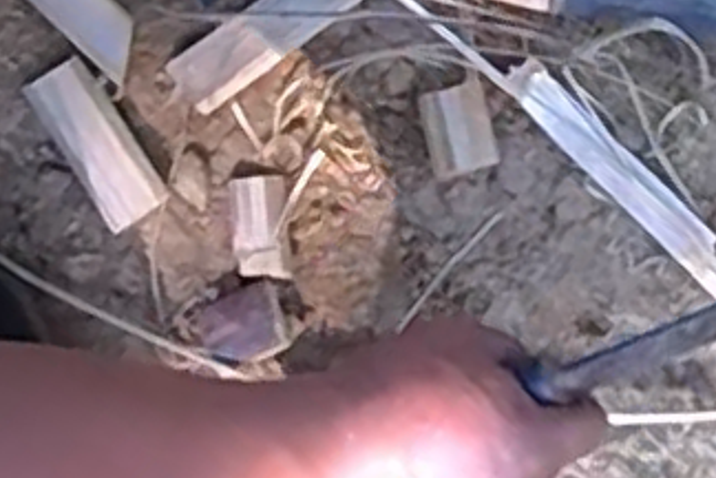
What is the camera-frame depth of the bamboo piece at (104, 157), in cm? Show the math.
Edge pixels: (50, 71), (145, 221)
Actual size across the line of sight ≈ 10.0 cm
Size in the image = √((145 − 50)² + (221 − 71)²) = 178 px
Focal length ≈ 1240 px
Depth = focal length × actual size ÷ size in the image = 1240 × 10.0 ÷ 178 = 69.7 cm
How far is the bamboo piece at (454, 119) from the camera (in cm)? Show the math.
Edge pixels: (466, 71), (490, 170)
Actual size across the line of sight ≈ 5.8 cm
Size in the image = √((490 − 466)² + (170 − 71)²) = 102 px
Depth = focal length × actual size ÷ size in the image = 1240 × 5.8 ÷ 102 = 70.5 cm
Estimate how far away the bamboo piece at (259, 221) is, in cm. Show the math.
Edge pixels: (257, 175), (262, 278)
Actual size across the line of sight ≈ 5.7 cm
Size in the image = √((262 − 257)² + (278 − 175)²) = 103 px
Depth = focal length × actual size ÷ size in the image = 1240 × 5.7 ÷ 103 = 68.6 cm
